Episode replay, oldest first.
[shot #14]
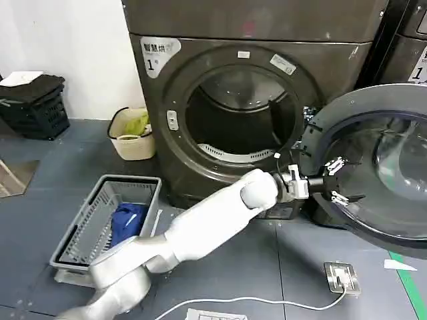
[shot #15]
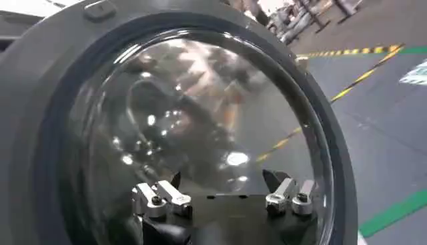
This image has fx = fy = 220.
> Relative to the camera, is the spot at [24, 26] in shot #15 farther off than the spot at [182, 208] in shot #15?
Yes.
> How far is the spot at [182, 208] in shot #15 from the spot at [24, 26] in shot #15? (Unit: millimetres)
roughly 540 mm
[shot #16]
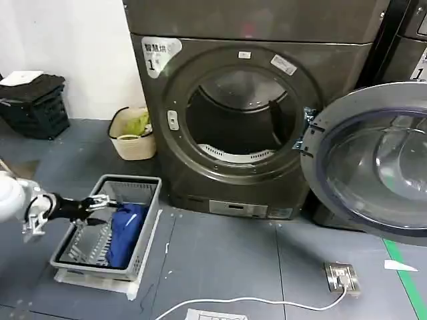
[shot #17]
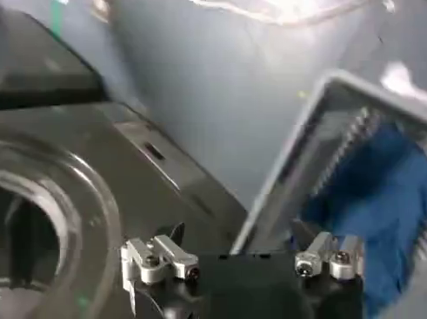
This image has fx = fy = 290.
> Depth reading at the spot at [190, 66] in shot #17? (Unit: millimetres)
It's about 687 mm away.
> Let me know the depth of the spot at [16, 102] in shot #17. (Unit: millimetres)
It's about 767 mm away.
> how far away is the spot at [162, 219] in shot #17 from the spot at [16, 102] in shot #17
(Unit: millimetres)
Straight line: 514 mm.
